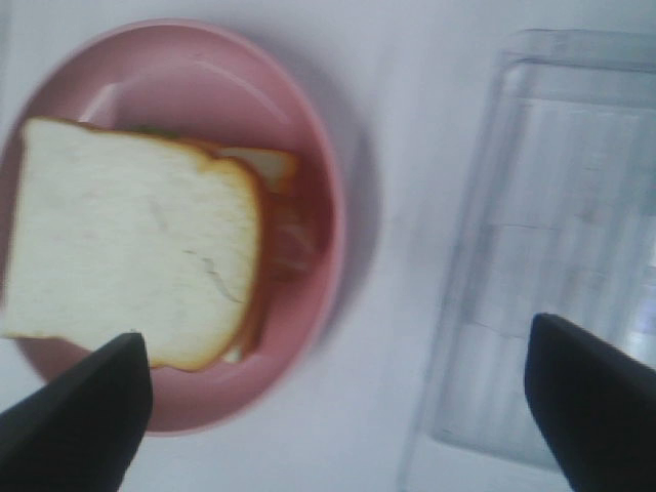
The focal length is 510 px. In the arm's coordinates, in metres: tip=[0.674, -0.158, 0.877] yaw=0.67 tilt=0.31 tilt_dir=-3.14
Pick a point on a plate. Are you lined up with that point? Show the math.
Plate: at (190, 77)
Going straight down, the gripper lands at: (390, 241)
Gap right in the picture ≈ -0.109 m
Gap up in the picture ≈ 0.081 m
Picture right, in the arm's axes = (cos(yaw), sin(yaw)) = (cos(0.67), sin(0.67)) = (0.784, 0.621)
Picture up, in the arm's axes = (-sin(yaw), cos(yaw)) = (-0.621, 0.784)
Move = gap right * picture right + gap up * picture up = -0.109 * (0.784, 0.621) + 0.081 * (-0.621, 0.784) = (-0.136, -0.004) m
Target = tip + move = (0.674, -0.158) + (-0.136, -0.004) = (0.538, -0.162) m
Distance to move = sqrt((-0.136)^2 + (-0.004)^2) = 0.136 m
Lined up (within 0.02 m)? 0.136 >= 0.02, so no
